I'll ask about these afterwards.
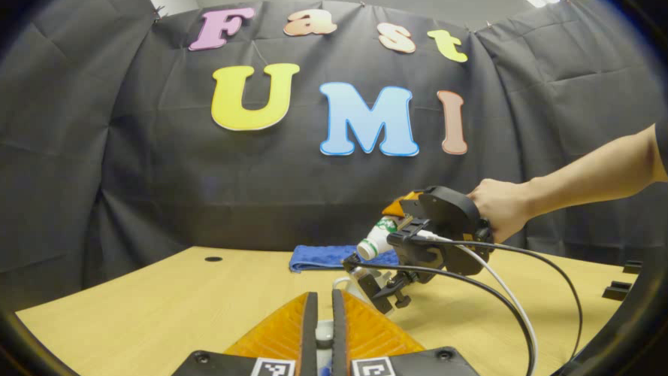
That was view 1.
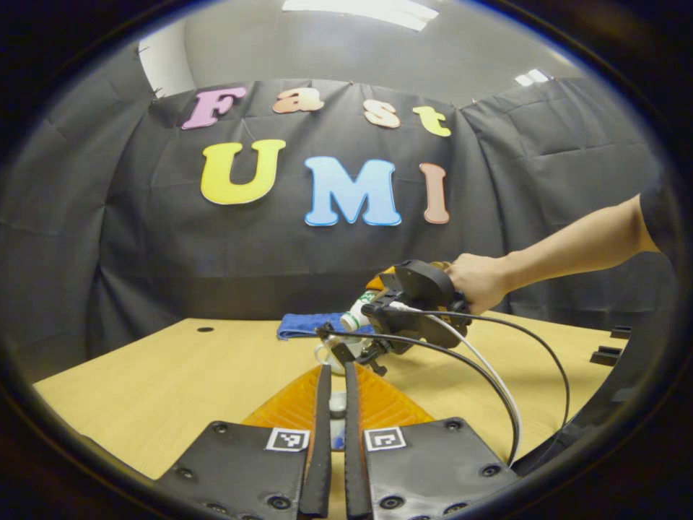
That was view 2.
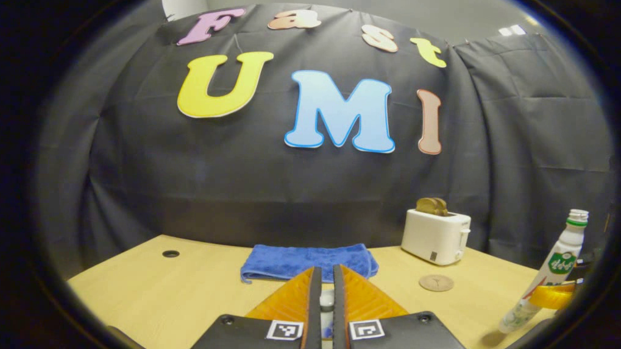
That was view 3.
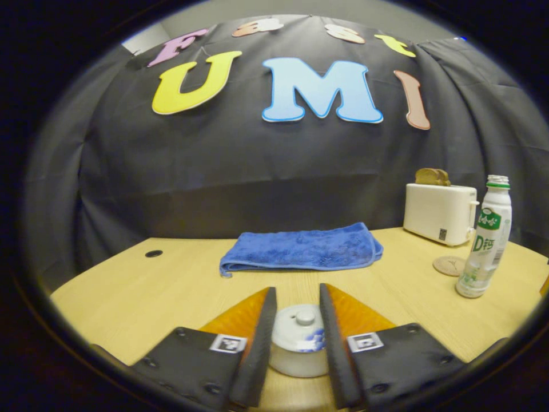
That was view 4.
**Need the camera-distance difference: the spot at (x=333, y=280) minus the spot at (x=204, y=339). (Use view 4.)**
The spot at (x=333, y=280) sits deeper in the scene than the spot at (x=204, y=339), by 9.8 inches.

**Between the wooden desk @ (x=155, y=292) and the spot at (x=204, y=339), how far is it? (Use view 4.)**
A string stretched from the spot at (x=204, y=339) to the wooden desk @ (x=155, y=292) would measure 13.2 inches.

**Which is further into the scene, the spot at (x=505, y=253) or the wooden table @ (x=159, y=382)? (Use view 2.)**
Between the spot at (x=505, y=253) and the wooden table @ (x=159, y=382), the object deeper in the scene is the spot at (x=505, y=253).

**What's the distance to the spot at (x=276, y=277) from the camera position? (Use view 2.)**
The range from the camera to the spot at (x=276, y=277) is 33.7 inches.

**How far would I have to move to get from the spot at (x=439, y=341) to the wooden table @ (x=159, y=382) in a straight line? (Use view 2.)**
The actual distance between the spot at (x=439, y=341) and the wooden table @ (x=159, y=382) is close to 20.6 inches.

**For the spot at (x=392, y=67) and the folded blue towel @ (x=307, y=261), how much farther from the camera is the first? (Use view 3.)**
Relative to the camera, the spot at (x=392, y=67) is deeper than the folded blue towel @ (x=307, y=261) by 9.3 inches.

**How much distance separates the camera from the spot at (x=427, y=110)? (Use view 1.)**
The spot at (x=427, y=110) appears at a camera distance of 39.5 inches.

